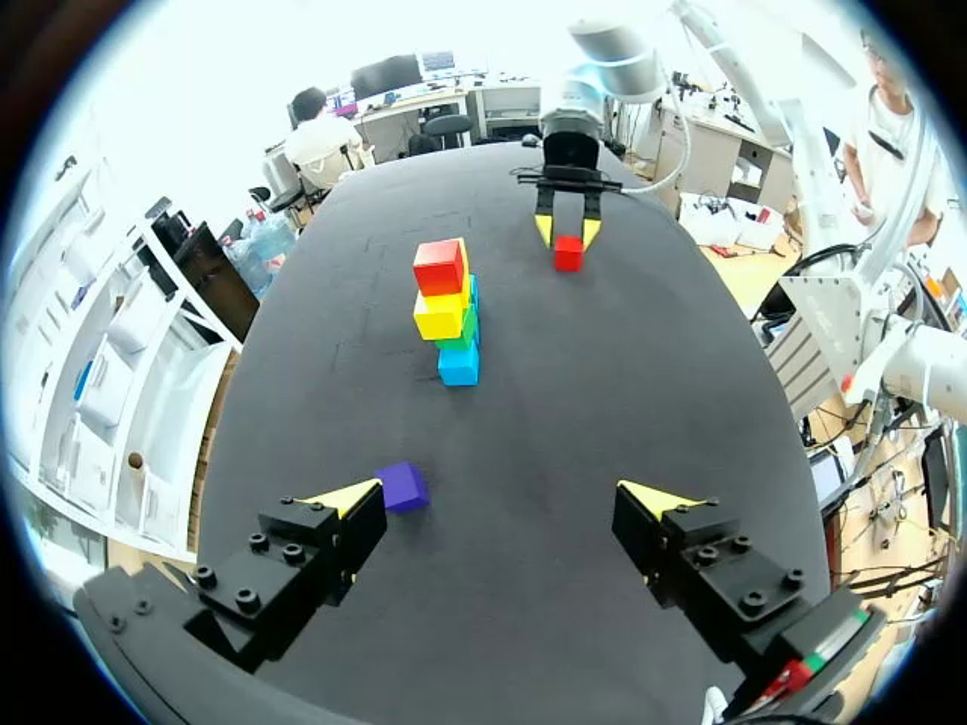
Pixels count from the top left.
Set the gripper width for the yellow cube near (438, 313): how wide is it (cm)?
roughly 3.7 centimeters
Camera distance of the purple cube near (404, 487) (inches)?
I'd say 8.4 inches.
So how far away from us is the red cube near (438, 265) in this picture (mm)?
207 millimeters from the camera.
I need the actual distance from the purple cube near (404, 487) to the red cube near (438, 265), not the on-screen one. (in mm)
It comes to 159 millimeters.
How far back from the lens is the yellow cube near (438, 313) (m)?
The camera is 0.223 meters from the yellow cube near (438, 313).
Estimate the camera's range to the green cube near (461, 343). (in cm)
Roughly 26.2 centimeters.
